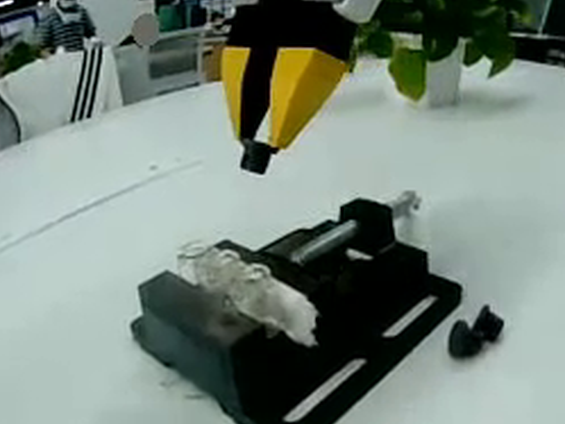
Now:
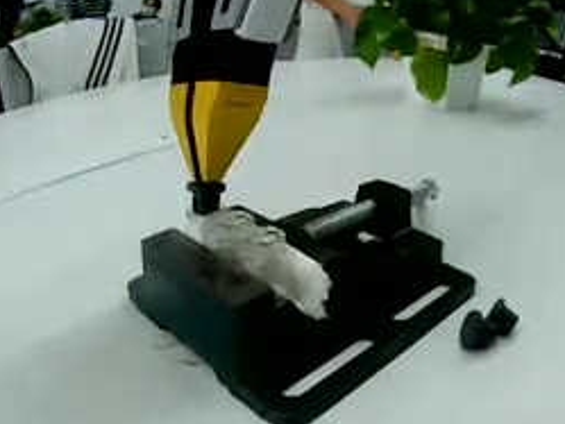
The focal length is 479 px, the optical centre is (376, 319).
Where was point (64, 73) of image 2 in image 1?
[49, 108]
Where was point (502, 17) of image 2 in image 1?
[474, 9]
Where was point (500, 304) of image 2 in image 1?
[485, 311]
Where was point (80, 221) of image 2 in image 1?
[78, 262]
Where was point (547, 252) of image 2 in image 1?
[534, 248]
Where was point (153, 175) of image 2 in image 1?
[146, 208]
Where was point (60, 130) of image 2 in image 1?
[52, 167]
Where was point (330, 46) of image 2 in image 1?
hidden
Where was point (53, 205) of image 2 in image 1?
[51, 248]
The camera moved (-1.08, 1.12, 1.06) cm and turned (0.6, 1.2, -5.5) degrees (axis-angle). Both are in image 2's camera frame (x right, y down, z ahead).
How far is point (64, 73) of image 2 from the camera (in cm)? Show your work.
Same point in image 1: (49, 108)
Lens distortion: too large to triangulate
Depth ~ 83.4 cm
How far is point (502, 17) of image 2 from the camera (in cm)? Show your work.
Same point in image 1: (474, 9)
Lens distortion: too large to triangulate
Depth ~ 63.1 cm
